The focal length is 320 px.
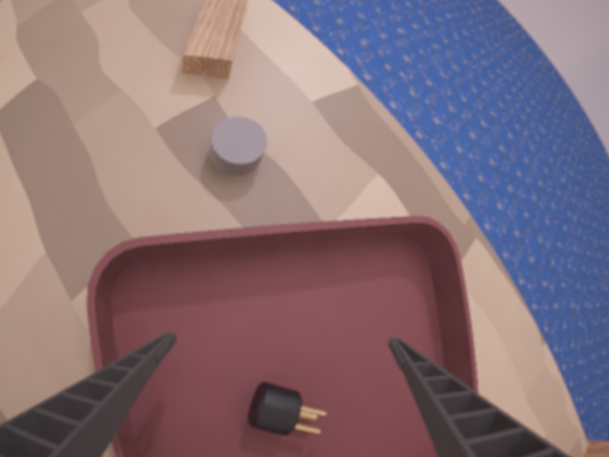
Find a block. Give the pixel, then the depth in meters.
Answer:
[215,35], 0.233 meters

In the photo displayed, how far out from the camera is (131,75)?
0.226 meters

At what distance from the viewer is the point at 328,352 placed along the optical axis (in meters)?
0.214

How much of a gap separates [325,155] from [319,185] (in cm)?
2.8

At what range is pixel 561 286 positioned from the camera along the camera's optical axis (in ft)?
5.627

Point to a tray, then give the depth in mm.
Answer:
(287, 338), 208 mm

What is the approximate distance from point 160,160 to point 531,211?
2.224 metres

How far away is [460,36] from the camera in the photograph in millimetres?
2093

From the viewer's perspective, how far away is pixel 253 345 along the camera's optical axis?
0.200 metres

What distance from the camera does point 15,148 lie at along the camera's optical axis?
181 millimetres

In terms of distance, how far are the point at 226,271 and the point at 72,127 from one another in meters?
0.171

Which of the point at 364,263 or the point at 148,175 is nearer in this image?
the point at 148,175

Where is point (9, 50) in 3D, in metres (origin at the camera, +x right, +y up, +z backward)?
(-0.294, 0.187, -0.193)

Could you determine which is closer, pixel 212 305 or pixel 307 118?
pixel 212 305

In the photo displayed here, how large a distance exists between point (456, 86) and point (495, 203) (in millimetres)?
819

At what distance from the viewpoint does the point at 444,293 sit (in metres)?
0.242

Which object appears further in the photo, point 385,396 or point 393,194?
point 393,194

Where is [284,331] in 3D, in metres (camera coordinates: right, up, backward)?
(-0.013, -0.069, -0.209)

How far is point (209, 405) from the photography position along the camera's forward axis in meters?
0.181

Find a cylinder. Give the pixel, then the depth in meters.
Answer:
[238, 146], 0.216 meters

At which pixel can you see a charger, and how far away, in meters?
(278, 409), 0.167 meters
